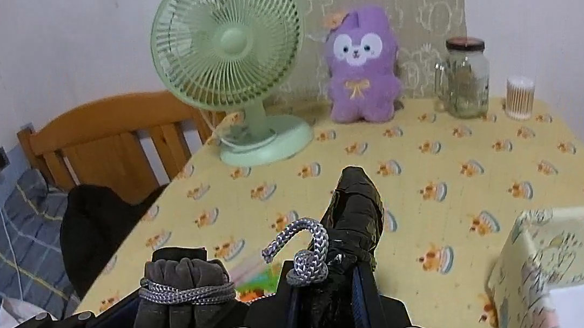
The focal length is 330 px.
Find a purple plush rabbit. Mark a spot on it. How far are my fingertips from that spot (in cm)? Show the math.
Where the fingertips would meet: pixel (328, 279), depth ≈ 12.9 cm
Purple plush rabbit: pixel (365, 87), depth ≈ 57.2 cm
Forward = object depth − fingertip depth = 57.2 − 12.9 = 44.3 cm
Right of the fingertips ≈ 7.0 cm
Down from the fingertips ≈ -21.7 cm
Straight-line distance = √(forward² + right² + down²) = √(44.3² + 7.0² + (-21.7)²) = 49.8 cm
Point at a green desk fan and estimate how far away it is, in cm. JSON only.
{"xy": [227, 31], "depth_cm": 38.0}
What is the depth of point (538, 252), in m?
0.219
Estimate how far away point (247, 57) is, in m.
0.412
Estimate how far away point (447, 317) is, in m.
0.261
